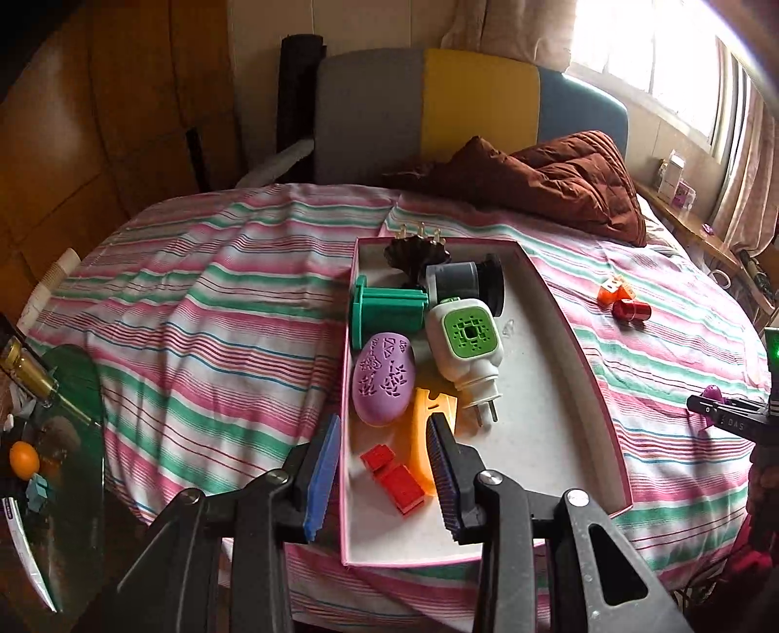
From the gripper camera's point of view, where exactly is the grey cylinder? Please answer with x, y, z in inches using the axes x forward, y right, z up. 9.6, 2.5, 1.9
